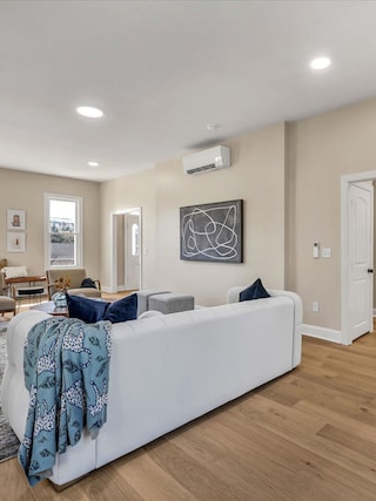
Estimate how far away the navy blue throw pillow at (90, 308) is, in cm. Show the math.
Edges: (66, 298), (108, 307)
Physical size ~ 24.3 cm
Apparent size = sqrt((108 - 66)**2 + (307 - 298)**2) = 43 px
Focal length ~ 330 px
Depth = focal length * physical size / apparent size = 330 * 24.3 / 43 = 186.5 cm
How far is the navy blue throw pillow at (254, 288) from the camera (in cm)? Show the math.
Edges: (238, 299), (270, 294)
Physical size ~ 28.5 cm
Apparent size = sqrt((270 - 238)**2 + (299 - 294)**2) = 32 px
Depth = focal length * physical size / apparent size = 330 * 28.5 / 32 = 293.9 cm
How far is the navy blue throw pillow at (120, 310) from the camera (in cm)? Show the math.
Edges: (104, 312), (137, 312)
Physical size ~ 19.0 cm
Apparent size = 137 - 104 = 33 px
Depth = focal length * physical size / apparent size = 330 * 19.0 / 33 = 190.0 cm
